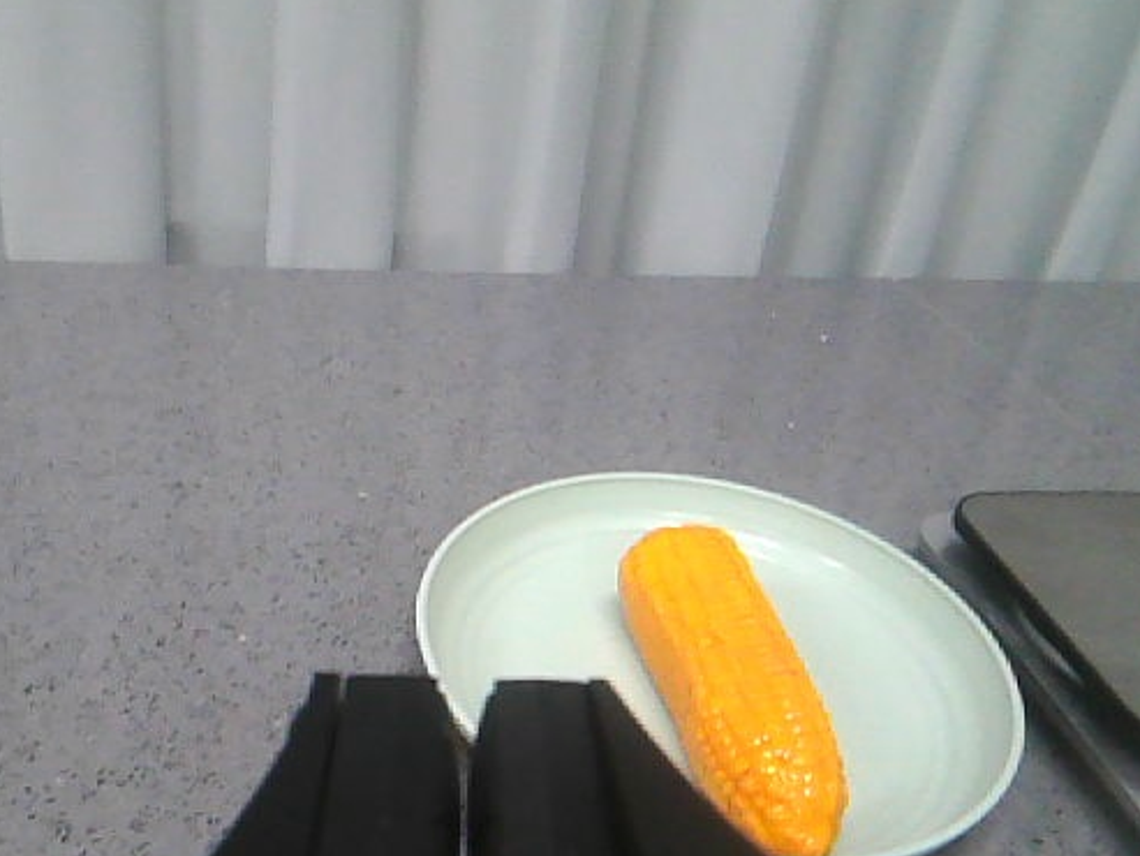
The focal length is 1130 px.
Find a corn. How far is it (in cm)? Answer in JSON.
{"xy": [731, 679], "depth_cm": 34.2}
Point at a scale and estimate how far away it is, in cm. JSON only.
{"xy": [1085, 581], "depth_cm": 40.8}
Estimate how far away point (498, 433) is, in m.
0.536
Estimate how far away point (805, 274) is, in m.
0.760
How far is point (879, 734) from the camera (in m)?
0.368
